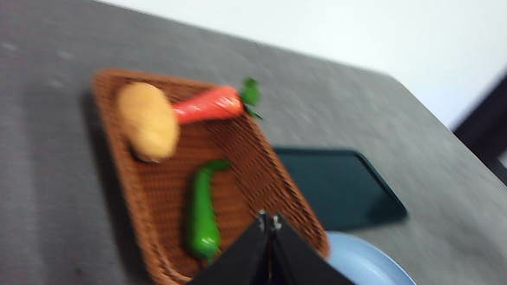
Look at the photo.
If pixel rows were numbered from the bottom of the photo upward, which of the pepper @ x=202, y=230 or the potato would sit on a higher-numbered row?
Options: the pepper | the potato
the potato
If you stood in front of the camera looking at it, would the potato be on your left?
Options: no | yes
no
Taking rightward in the camera view as positive, is the sideways position of the pepper @ x=202, y=230 minus that of the gripper negative or positive?
Options: positive | negative
negative
